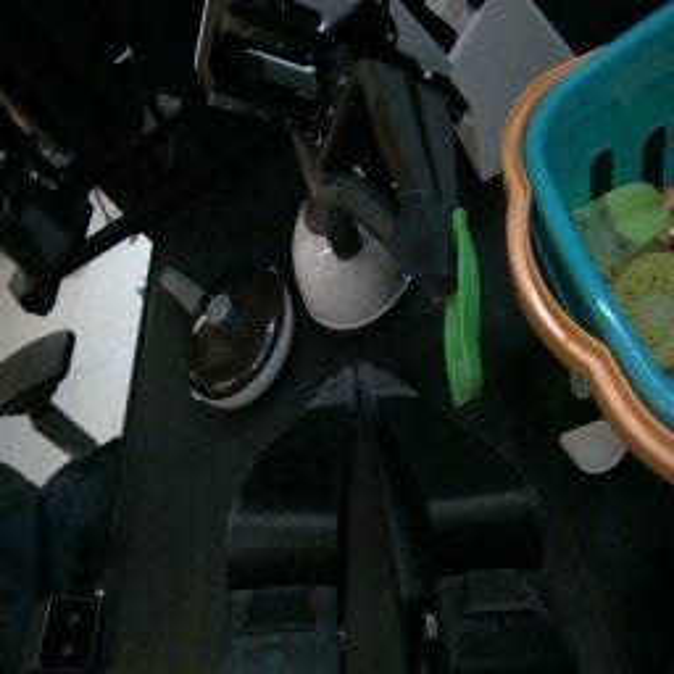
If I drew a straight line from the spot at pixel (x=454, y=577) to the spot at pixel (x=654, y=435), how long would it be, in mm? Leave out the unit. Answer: 118
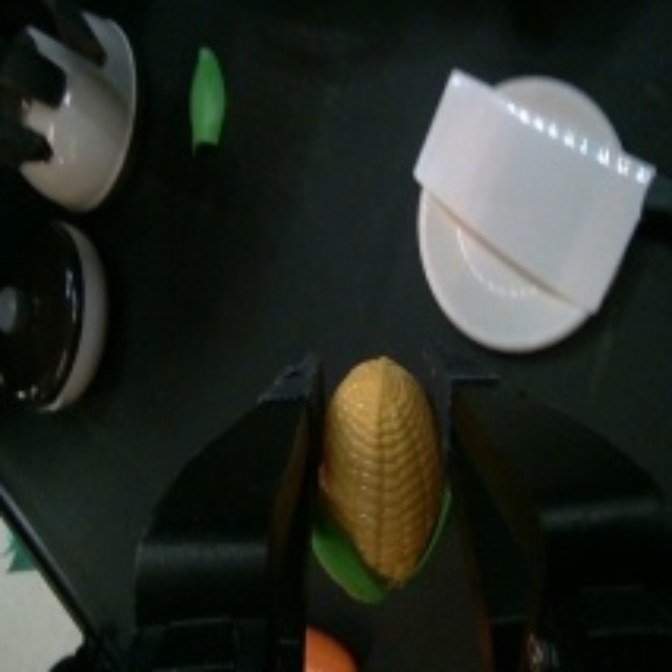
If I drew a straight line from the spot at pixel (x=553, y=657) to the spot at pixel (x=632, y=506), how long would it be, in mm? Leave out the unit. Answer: 20
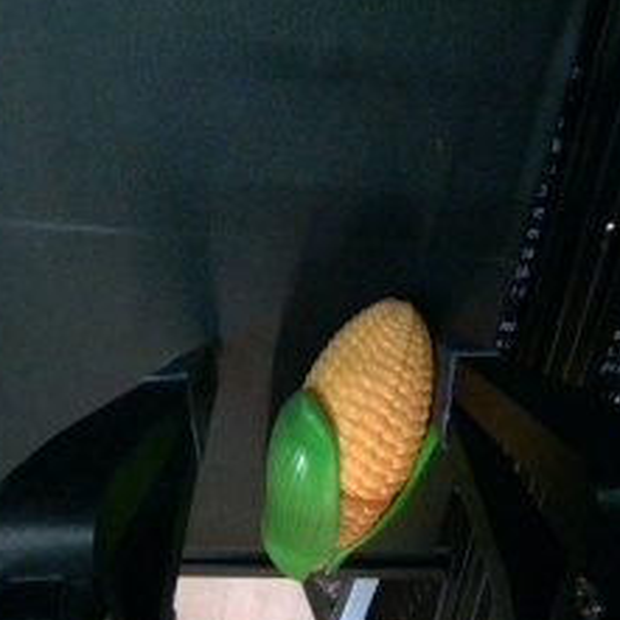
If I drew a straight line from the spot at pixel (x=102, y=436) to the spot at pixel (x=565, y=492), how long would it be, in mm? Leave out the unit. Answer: 88
